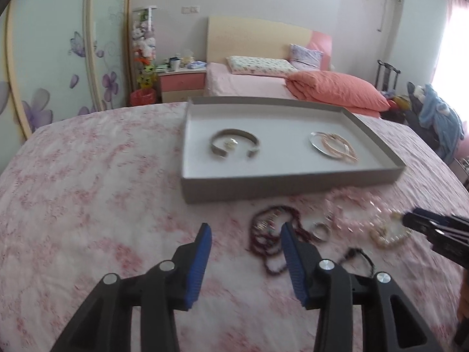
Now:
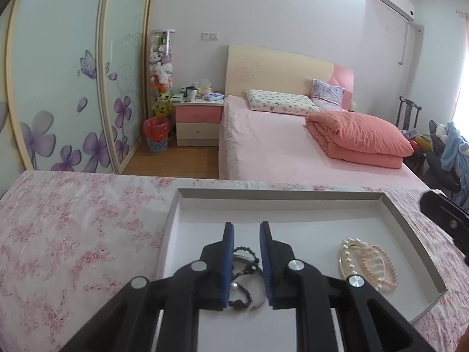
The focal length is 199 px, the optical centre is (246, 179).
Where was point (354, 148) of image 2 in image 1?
[331, 101]
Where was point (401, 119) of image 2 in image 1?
[379, 81]
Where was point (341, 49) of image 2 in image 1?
[318, 16]
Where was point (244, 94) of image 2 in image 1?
[225, 60]
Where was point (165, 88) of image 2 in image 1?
[149, 61]
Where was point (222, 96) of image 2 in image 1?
[204, 63]
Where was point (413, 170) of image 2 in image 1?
hidden
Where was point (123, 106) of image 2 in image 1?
[111, 81]
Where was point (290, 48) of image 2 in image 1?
[269, 16]
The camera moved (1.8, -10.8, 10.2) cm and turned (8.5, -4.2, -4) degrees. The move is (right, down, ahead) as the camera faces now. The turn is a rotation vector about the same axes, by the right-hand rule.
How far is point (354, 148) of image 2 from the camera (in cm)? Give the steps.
In image 1: (331, 101)
Lens distortion: too large to triangulate
Depth by eye ~ 101.6 cm
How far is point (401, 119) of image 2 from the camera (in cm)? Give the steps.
In image 1: (379, 81)
Lens distortion: too large to triangulate
Depth by eye ~ 192.2 cm
